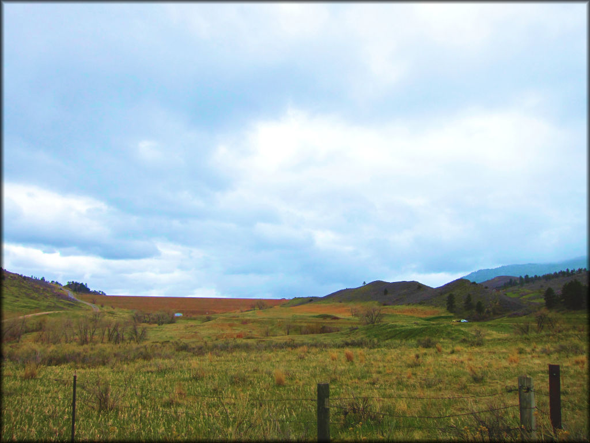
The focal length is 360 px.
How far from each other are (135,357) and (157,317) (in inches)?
1592

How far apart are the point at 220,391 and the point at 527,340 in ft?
82.9

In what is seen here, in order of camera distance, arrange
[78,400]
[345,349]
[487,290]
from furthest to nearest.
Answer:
[487,290] > [345,349] > [78,400]

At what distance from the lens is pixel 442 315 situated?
6525cm

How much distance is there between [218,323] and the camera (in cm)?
5962

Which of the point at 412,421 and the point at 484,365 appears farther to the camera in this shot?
the point at 484,365

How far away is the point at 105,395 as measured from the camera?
1011 centimetres

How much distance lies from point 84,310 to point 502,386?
19.5 meters

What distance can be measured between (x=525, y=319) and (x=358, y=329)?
19.5 metres

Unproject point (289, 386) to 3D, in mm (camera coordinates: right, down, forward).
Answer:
(-210, 6347, 13953)

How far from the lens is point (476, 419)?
7.68 metres

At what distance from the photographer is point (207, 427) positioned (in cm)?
817

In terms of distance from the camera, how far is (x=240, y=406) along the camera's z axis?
10.1m

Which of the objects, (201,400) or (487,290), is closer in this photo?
(201,400)

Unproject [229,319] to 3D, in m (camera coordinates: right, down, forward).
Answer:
(-12.51, 18.69, 69.44)

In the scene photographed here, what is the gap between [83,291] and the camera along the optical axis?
121ft

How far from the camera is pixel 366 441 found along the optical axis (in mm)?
7160

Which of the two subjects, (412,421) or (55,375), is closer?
(412,421)

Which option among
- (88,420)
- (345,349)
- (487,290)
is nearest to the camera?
(88,420)

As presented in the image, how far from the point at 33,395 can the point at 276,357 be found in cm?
1388

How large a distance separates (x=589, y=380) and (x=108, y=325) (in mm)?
35723

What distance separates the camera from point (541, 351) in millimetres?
21953

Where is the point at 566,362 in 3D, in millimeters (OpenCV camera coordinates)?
(13563, 7048, 18156)
